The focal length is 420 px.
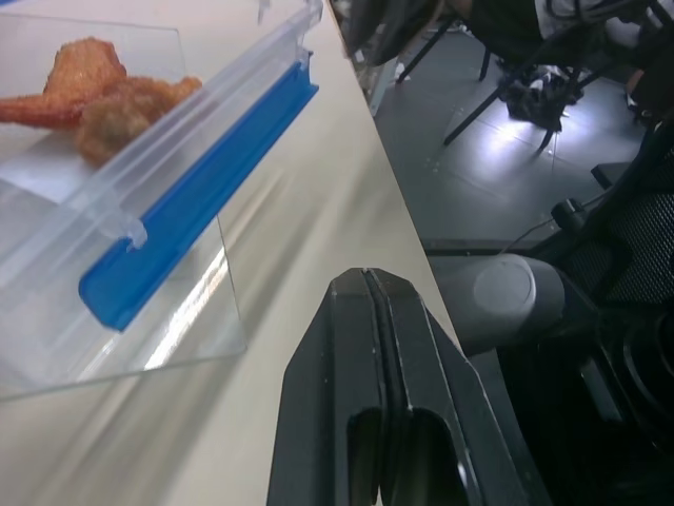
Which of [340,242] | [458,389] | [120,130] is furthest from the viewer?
[340,242]

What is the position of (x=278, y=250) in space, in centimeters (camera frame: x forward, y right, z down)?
(27.2, -3.8, -0.2)

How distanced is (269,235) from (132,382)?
0.120 meters

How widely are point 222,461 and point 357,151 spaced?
25.4cm

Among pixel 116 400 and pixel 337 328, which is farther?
pixel 116 400

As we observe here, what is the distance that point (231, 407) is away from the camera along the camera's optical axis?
0.206m

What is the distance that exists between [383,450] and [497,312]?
0.454m

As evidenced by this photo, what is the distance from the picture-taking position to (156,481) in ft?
0.594

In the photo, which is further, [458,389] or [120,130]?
[120,130]

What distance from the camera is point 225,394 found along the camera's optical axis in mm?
209

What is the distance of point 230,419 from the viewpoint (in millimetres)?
203

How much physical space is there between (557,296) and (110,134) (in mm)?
478

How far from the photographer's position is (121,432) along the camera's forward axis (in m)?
0.190

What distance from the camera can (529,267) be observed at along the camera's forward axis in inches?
19.13

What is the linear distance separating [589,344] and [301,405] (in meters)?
0.458

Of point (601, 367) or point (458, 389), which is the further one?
point (601, 367)

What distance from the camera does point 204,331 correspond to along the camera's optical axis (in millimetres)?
224

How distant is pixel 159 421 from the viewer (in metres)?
0.196

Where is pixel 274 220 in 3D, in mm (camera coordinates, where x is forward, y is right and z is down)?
(287, -43, -23)

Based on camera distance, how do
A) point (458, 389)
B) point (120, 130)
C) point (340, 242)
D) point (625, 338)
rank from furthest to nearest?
point (625, 338) > point (340, 242) > point (120, 130) > point (458, 389)

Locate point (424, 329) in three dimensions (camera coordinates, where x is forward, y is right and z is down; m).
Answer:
(0.071, 0.015, 0.013)

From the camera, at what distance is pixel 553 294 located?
0.480m
